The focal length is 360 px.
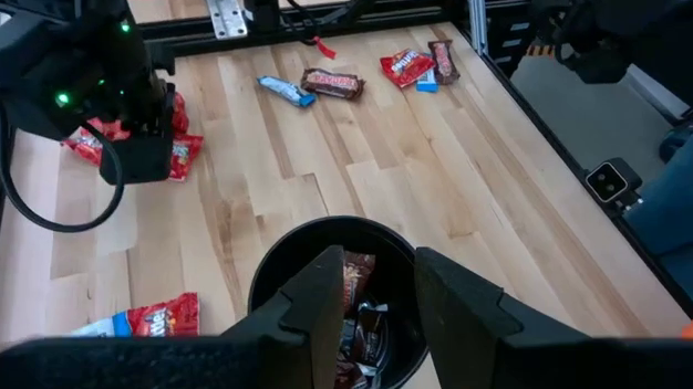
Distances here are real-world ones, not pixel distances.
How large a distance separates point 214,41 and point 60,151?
0.907 ft

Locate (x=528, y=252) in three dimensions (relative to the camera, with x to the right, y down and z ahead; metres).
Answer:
(0.227, 0.072, 0.442)

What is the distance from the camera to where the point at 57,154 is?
0.459 m

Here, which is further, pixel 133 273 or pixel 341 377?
pixel 133 273

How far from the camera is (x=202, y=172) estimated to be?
0.464 m

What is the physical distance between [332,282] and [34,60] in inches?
11.85

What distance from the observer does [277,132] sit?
0.513 meters

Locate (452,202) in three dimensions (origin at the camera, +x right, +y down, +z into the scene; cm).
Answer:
(14.0, 1.1, 47.3)

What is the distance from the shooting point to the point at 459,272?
85 mm

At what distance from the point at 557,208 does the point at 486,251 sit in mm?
132

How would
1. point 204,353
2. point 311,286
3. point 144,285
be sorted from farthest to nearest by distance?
point 144,285, point 311,286, point 204,353

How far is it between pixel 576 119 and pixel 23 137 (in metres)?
2.164

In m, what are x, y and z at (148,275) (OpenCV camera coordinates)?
(-0.214, 0.088, 0.386)

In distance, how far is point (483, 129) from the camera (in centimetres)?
55.1

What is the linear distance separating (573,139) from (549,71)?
0.532 meters

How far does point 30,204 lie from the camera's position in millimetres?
419

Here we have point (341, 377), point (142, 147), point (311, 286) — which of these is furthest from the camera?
point (142, 147)

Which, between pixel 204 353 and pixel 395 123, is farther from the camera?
pixel 395 123

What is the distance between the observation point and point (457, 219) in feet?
1.507

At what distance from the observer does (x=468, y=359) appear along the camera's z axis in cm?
6.9

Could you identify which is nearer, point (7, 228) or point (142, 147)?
point (142, 147)

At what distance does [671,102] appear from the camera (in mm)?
1937

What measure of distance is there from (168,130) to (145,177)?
0.063 meters
